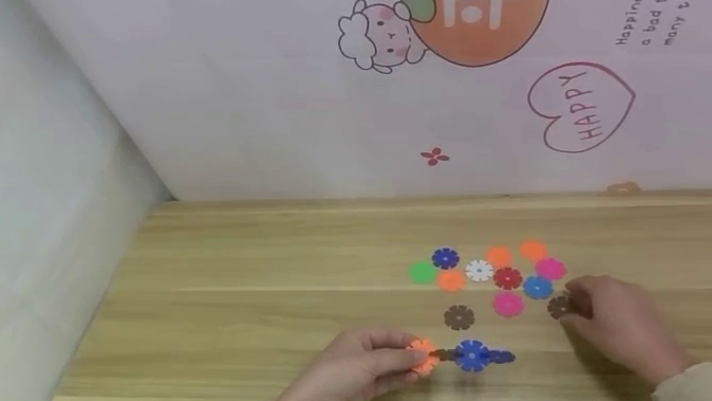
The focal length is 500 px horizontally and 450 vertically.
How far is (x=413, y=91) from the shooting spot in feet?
1.775

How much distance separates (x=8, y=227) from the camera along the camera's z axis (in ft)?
1.608

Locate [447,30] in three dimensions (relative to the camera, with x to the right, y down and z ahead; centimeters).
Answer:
(8.6, -17.7, 47.5)

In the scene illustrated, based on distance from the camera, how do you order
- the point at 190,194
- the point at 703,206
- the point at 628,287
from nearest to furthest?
the point at 628,287
the point at 703,206
the point at 190,194

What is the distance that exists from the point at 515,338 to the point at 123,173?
52.6 centimetres

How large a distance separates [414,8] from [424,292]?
1.085ft

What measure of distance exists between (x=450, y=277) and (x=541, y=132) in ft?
0.702

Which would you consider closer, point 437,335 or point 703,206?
point 437,335

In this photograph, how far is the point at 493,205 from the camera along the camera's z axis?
2.140 feet

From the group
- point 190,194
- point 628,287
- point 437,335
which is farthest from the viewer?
point 190,194

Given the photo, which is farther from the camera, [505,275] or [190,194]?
[190,194]

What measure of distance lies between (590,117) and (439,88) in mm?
175

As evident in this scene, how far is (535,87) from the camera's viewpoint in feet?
1.700

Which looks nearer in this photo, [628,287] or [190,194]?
[628,287]

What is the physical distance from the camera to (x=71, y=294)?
577mm

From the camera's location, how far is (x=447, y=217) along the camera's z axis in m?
0.646

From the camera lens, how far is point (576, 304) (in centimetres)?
52.9

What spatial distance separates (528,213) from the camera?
0.635 meters

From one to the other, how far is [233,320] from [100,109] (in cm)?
31.2

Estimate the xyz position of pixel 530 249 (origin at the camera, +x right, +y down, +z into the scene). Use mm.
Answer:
(213, 66, 595)

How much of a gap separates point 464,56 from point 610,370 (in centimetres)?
37.4

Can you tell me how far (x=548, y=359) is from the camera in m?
0.494

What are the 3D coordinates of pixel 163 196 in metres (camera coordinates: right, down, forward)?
(-0.282, -0.005, 0.764)
